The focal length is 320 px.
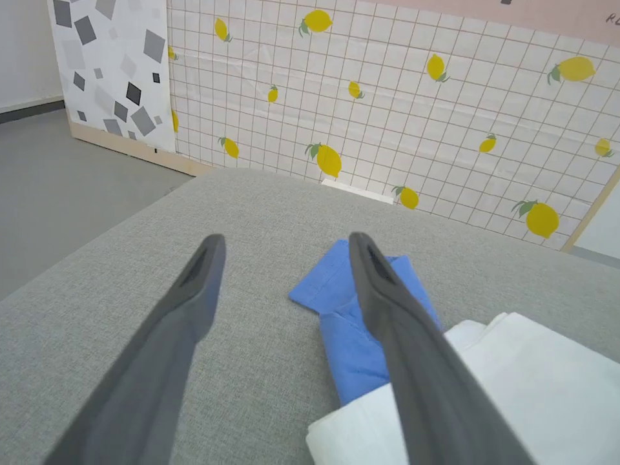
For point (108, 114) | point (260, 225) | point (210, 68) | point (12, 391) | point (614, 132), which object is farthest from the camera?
point (108, 114)

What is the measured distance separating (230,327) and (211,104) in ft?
3.106

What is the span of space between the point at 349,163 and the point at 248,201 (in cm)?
62.3

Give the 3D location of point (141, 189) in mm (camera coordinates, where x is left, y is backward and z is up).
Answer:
(602, -1068, 154)

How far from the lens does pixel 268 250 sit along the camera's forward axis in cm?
32.7

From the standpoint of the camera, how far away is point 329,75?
33.96 inches

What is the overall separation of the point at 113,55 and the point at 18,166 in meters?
0.558

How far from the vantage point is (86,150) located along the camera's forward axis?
1.234 m

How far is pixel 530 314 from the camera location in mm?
309

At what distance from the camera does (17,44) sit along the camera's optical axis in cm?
123.0

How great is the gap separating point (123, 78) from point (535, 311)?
1.294 metres

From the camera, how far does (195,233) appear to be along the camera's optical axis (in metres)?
0.334

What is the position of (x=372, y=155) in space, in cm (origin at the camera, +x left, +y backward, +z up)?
(-18.0, -94.6, 22.5)

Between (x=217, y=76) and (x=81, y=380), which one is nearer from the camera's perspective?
(x=81, y=380)

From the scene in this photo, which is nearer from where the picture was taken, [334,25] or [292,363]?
[292,363]

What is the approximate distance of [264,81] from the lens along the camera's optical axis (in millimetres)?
918

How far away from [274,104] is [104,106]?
714 millimetres

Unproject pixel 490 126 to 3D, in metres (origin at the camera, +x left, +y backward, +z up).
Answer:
(-0.444, -0.823, 0.263)

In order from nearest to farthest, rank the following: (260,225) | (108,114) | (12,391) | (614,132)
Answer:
(12,391), (260,225), (614,132), (108,114)

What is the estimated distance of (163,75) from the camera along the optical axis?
993 millimetres

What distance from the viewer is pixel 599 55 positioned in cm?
69.4

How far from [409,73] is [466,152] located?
0.824ft

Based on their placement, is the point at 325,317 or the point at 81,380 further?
the point at 325,317
